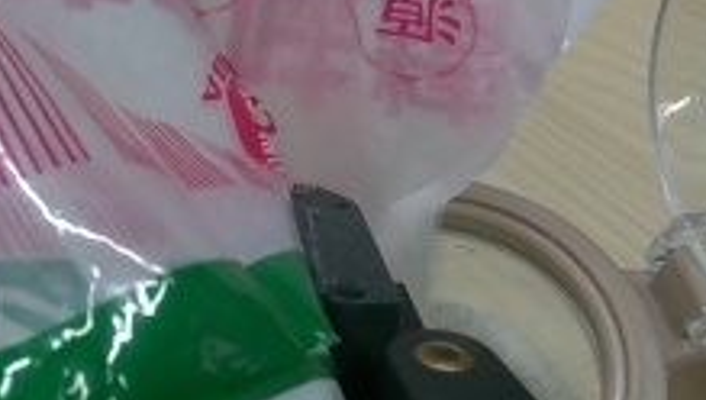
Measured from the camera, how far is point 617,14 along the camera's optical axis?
0.333 m

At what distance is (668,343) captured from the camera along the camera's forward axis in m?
0.143

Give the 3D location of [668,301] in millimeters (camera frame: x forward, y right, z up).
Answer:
(142, 58, -19)

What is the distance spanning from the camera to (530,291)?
0.155 m

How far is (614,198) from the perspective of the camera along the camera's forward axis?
27.2 cm

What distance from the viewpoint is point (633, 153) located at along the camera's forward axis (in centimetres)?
28.4

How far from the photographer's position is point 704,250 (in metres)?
0.134

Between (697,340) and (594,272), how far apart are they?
20 mm

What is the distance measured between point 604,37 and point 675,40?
7.97 inches

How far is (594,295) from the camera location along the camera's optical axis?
0.145 metres

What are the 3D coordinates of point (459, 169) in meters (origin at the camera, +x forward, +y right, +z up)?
(0.158, 0.022, 0.007)

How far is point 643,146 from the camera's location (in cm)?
28.6

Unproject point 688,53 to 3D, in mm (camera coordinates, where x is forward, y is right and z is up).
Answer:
(134, 57, 26)

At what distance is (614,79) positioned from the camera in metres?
0.309

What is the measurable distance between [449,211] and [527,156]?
0.453 feet
